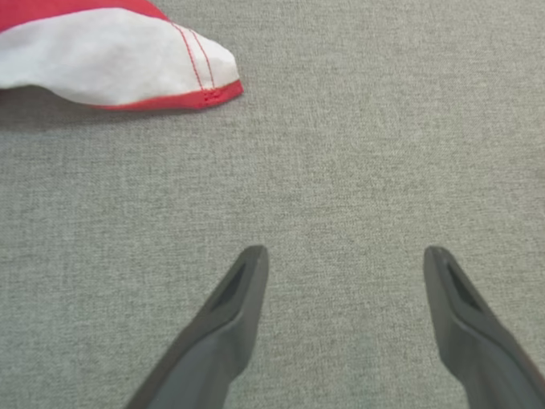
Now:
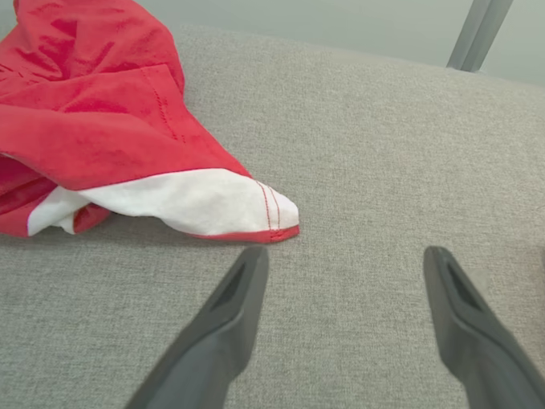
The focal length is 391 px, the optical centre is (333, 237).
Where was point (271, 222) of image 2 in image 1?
[202, 80]
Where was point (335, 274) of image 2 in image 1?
[295, 139]
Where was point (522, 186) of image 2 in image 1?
[527, 8]
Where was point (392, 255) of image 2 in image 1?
[365, 108]
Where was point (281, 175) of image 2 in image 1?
[213, 18]
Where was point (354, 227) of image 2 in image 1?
[314, 78]
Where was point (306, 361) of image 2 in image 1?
[268, 247]
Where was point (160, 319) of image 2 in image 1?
[80, 218]
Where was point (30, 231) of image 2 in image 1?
out of view
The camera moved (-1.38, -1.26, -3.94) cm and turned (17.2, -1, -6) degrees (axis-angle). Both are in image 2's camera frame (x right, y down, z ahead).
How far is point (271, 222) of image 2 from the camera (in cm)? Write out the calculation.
Match in image 1: (202, 80)
Lens distortion: small
Corrected for the turn = (202, 80) rotated by (-17.2, 1, 6) degrees = (229, 194)
Parallax in x = 229 − 271 = -42 px
Pixels from centre = 229 − 333 = -104 px
Depth = (focal length × move right − pixels from centre × move ahead) / parallax = (391 × (-1.38) − (-104) × (-3.94)) / (-42) = (-539.58 − 409.76) / (-42) = -949.34 / (-42) = 22.6 cm
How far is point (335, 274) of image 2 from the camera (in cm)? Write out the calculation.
Match in image 1: (295, 139)
Lens distortion: small
Corrected for the turn = (295, 139) rotated by (-17.2, 1, 6) degrees = (307, 255)
Parallax in x = 307 − 335 = -28 px
Pixels from centre = 307 − 333 = -26 px
Depth = (focal length × move right − pixels from centre × move ahead) / parallax = (391 × (-1.38) − (-26) × (-3.94)) / (-28) = (-539.58 − 102.44) / (-28) = -642.02 / (-28) = 22.9 cm
